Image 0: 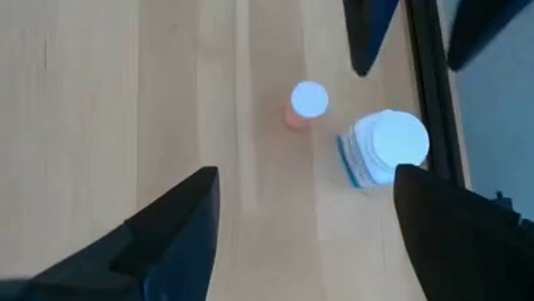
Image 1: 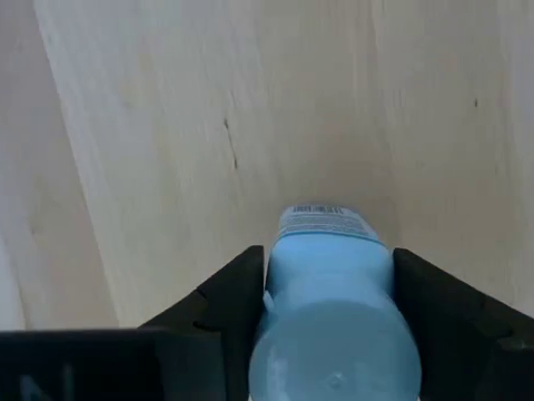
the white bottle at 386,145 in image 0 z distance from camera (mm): 280
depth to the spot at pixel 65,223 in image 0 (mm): 332
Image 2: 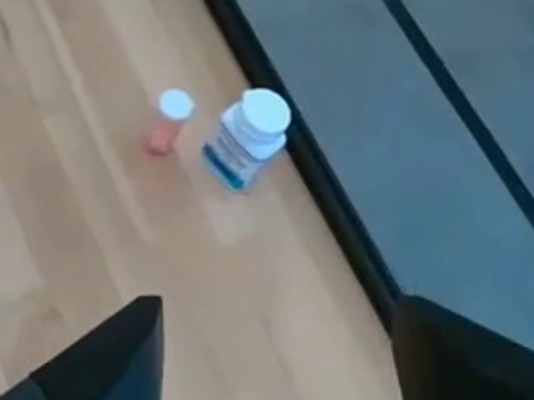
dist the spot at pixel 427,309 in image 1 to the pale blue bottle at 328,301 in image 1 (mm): 24
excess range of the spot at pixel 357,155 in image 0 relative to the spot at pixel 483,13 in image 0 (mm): 91
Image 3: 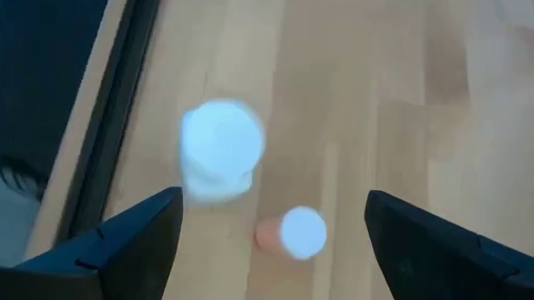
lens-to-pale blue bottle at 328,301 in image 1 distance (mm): 74
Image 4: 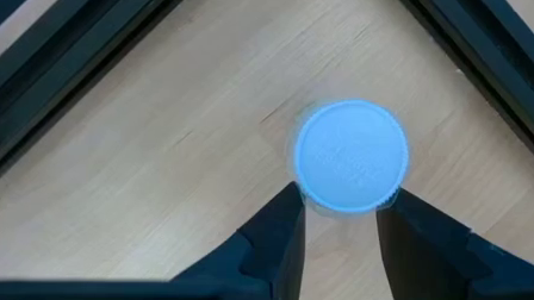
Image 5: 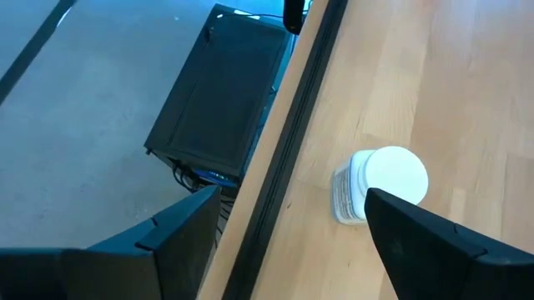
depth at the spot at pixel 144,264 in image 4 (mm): 157
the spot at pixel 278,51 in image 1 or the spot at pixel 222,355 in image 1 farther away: spot at pixel 278,51 in image 1
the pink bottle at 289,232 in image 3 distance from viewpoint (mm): 181
